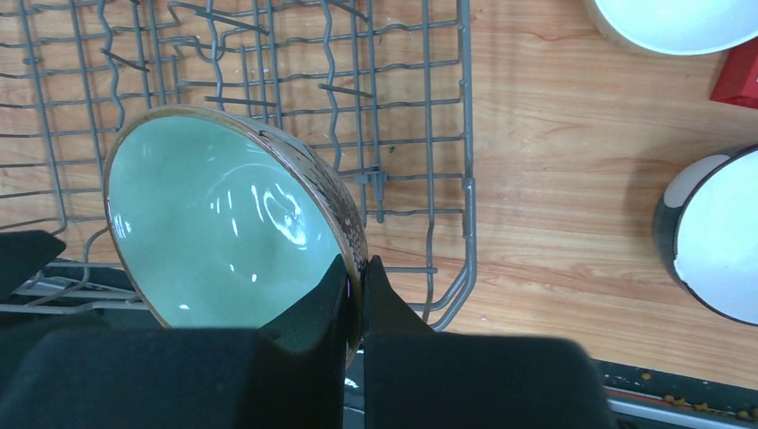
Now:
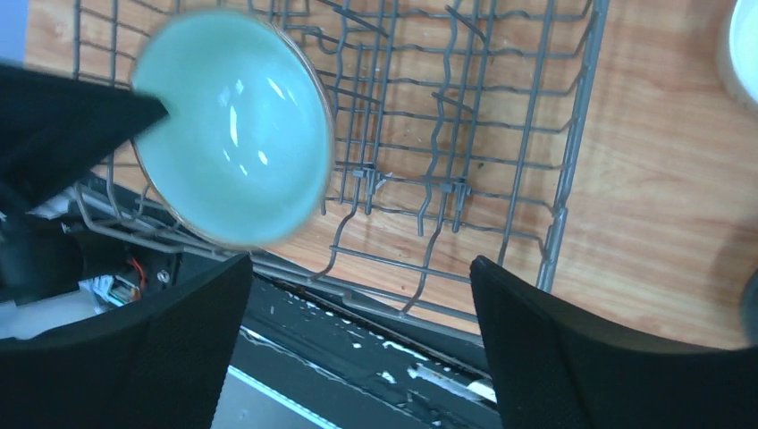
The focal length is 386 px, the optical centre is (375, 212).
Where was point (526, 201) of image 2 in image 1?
[443, 176]
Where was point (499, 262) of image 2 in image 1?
[429, 243]
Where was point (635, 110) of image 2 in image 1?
[526, 65]
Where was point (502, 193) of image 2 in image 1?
[418, 173]
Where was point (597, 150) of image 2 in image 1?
[499, 111]
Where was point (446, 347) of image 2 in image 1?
hidden
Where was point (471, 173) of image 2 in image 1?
[384, 159]
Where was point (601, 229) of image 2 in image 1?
[519, 188]
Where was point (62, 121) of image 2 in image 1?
moved
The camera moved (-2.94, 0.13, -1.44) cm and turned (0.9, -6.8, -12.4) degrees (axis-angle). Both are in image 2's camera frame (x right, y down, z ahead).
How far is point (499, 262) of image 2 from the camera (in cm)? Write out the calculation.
Match in image 1: (429, 243)
Lens distortion: small
Corrected for the turn = (429, 243) rotated by (-0.9, 6.8, 12.4) degrees = (468, 266)
Disparity in x = 468 - 499 = -31 px
Pixels from centre = 468 - 375 = 93 px
Depth = (focal length × move right - pixels from centre × move ahead) / disparity = (386 × (-2.94) - 93 × (-1.44)) / (-31) = (-1134.84 - (-133.92)) / (-31) = -1000.92 / (-31) = 32.3 cm
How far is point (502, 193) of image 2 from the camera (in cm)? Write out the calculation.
Match in image 1: (418, 173)
Lens distortion: small
Corrected for the turn = (418, 173) rotated by (-0.9, 6.8, 12.4) degrees = (472, 194)
Disparity in x = 472 - 502 = -30 px
Pixels from centre = 472 - 375 = 97 px
Depth = (focal length × move right - pixels from centre × move ahead) / disparity = (386 × (-2.94) - 97 × (-1.44)) / (-30) = (-1134.84 - (-139.68)) / (-30) = -995.16 / (-30) = 33.2 cm
